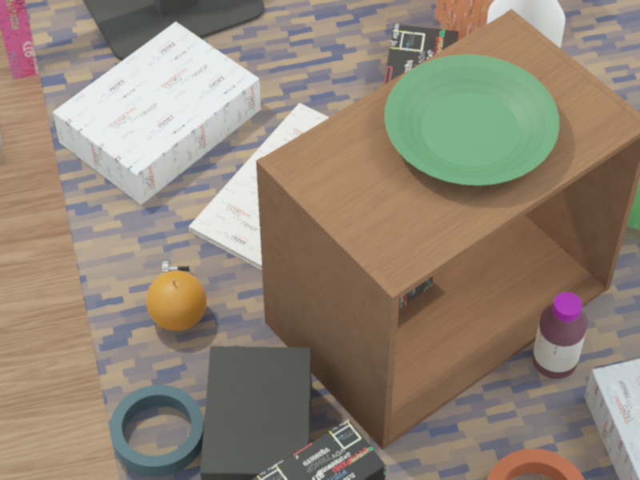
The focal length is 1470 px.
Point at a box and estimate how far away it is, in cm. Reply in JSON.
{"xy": [158, 112], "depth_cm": 183.3}
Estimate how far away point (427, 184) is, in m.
1.463
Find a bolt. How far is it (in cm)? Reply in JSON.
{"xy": [175, 268], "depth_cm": 174.6}
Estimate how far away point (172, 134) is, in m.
1.810
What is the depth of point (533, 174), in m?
1.470
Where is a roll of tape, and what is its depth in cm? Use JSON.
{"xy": [148, 401], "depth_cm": 163.5}
